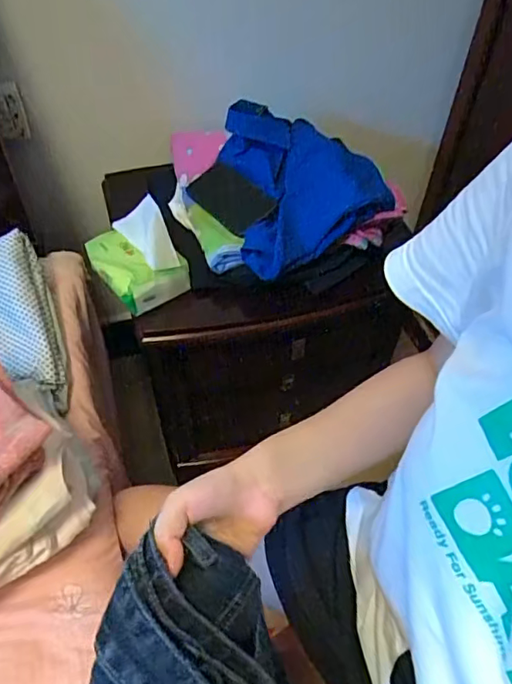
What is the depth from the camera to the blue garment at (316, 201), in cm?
83.4
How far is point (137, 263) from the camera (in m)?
0.731
